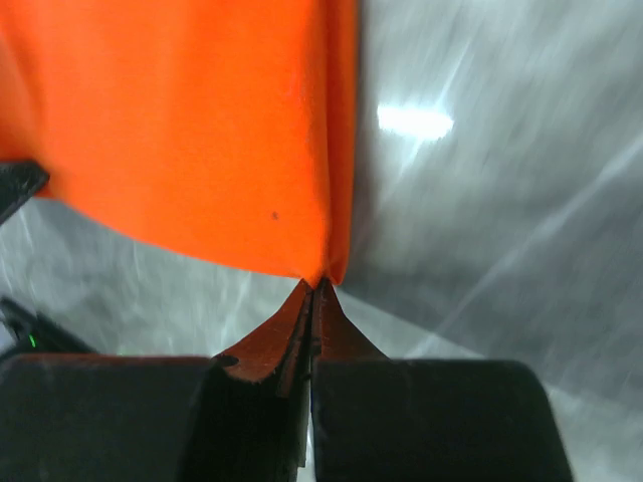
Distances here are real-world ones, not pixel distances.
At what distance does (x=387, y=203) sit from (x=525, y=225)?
40 mm

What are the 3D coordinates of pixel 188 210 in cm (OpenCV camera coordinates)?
(-5.8, -1.2, 16.4)

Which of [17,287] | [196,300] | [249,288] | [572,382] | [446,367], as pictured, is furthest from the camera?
[17,287]

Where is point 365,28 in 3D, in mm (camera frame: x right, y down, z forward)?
(9, -53, 100)

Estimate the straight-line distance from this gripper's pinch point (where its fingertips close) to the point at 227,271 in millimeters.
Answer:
59

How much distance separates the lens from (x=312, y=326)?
0.097 meters

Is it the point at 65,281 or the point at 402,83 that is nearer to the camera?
the point at 402,83

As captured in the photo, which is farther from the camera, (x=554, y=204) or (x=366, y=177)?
(x=366, y=177)

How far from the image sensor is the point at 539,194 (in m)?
0.098

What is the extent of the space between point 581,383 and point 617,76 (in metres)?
0.087

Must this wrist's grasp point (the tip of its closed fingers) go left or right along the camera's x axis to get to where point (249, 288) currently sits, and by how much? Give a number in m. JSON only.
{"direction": "left", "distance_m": 0.032}

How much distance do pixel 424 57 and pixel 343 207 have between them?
4.9 centimetres

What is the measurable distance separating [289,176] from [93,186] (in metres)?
0.132

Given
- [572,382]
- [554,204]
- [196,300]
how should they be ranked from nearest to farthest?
[554,204]
[572,382]
[196,300]

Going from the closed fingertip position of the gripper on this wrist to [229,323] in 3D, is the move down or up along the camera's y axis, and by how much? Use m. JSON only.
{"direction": "down", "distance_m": 0.027}

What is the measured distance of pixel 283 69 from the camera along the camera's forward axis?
108 mm

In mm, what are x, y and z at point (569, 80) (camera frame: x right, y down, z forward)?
(51, -34, 83)

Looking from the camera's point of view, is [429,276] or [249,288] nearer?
[429,276]

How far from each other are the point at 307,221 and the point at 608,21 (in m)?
0.089

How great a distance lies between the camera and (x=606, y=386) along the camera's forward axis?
4.49 inches

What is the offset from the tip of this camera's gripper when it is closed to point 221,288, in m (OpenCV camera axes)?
(-0.049, 0.007, 0.051)

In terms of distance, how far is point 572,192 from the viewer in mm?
94

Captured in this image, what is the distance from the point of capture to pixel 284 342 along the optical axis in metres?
0.086

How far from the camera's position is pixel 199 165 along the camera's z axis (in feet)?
0.481

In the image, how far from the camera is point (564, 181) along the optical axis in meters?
0.093

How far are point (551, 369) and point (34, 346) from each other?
49.2 centimetres

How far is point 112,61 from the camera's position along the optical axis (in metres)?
0.146
